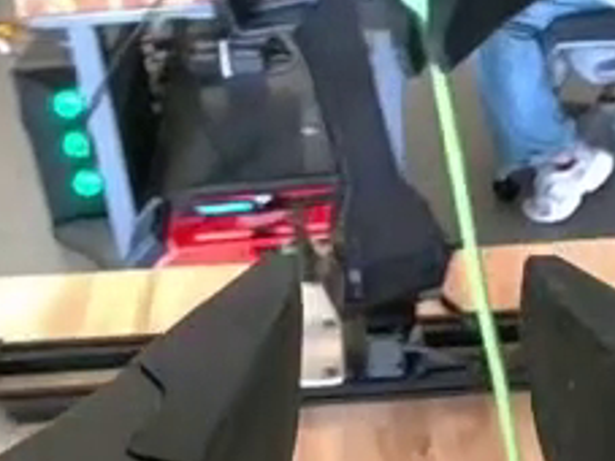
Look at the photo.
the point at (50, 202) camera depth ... 243.0 cm
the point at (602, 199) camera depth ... 233.3 cm
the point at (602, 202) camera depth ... 233.4 cm
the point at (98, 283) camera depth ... 84.7 cm
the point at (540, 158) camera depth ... 226.1 cm
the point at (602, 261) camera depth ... 81.2 cm
